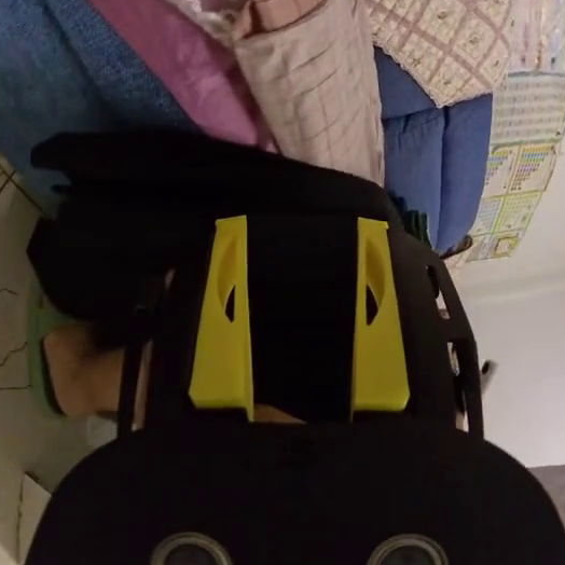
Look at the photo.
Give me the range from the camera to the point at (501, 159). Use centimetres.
about 153.6 centimetres
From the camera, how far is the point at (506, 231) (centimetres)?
about 217.4 centimetres
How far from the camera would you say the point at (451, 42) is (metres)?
about 0.645 metres
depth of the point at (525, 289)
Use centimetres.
about 277.9 centimetres
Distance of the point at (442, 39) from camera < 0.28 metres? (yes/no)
no
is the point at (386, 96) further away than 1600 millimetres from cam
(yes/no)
no
